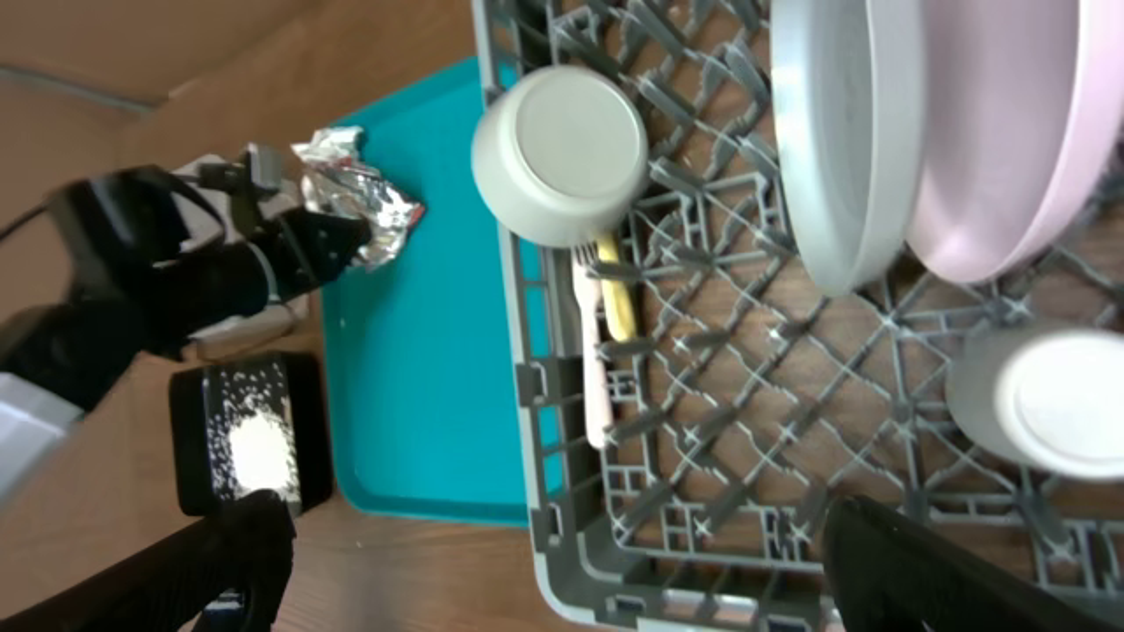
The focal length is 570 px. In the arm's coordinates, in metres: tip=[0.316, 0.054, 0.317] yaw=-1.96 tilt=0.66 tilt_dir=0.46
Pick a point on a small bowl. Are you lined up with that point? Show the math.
Small bowl: at (559, 143)
Spot straight below the gripper: (807, 363)
Offset right in the picture ~ -0.128 m
Offset up in the picture ~ 0.136 m
Picture right, in the arm's axes = (cos(yaw), sin(yaw)) = (cos(-1.96), sin(-1.96)) = (-0.379, -0.925)
Picture up, in the arm's axes = (-sin(yaw), cos(yaw)) = (0.925, -0.379)
Move = offset right * picture right + offset up * picture up = -0.128 * (-0.379, -0.925) + 0.136 * (0.925, -0.379) = (0.174, 0.067) m
Goal = tip + move = (0.316, 0.054) + (0.174, 0.067) = (0.490, 0.121) m
Distance to move = sqrt(0.174**2 + 0.067**2) = 0.186 m
Lined up (within 0.02 m)? 0.186 >= 0.02, so no
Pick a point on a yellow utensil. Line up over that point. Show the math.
Yellow utensil: at (619, 304)
Spot straight below the gripper: (807, 363)
Offset right in the picture ~ -0.120 m
Offset up in the picture ~ 0.038 m
Picture right, in the arm's axes = (cos(yaw), sin(yaw)) = (cos(-1.96), sin(-1.96)) = (-0.379, -0.925)
Picture up, in the arm's axes = (-sin(yaw), cos(yaw)) = (0.925, -0.379)
Move = offset right * picture right + offset up * picture up = -0.120 * (-0.379, -0.925) + 0.038 * (0.925, -0.379) = (0.081, 0.097) m
Goal = tip + move = (0.316, 0.054) + (0.081, 0.097) = (0.397, 0.151) m
Distance to move = sqrt(0.081**2 + 0.097**2) = 0.126 m
Lined up already (within 0.02 m)? 0.126 >= 0.02, so no
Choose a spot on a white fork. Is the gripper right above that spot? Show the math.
White fork: at (599, 409)
Spot straight below the gripper: (807, 363)
Offset right in the picture ~ -0.137 m
Offset up in the picture ~ -0.039 m
Picture right, in the arm's axes = (cos(yaw), sin(yaw)) = (cos(-1.96), sin(-1.96)) = (-0.379, -0.925)
Picture up, in the arm's axes = (-sin(yaw), cos(yaw)) = (0.925, -0.379)
Move = offset right * picture right + offset up * picture up = -0.137 * (-0.379, -0.925) + (-0.039) * (0.925, -0.379) = (0.016, 0.142) m
Goal = tip + move = (0.316, 0.054) + (0.016, 0.142) = (0.332, 0.196) m
Distance to move = sqrt(0.016**2 + 0.142**2) = 0.143 m
Lined up (within 0.02 m)? 0.143 >= 0.02, so no
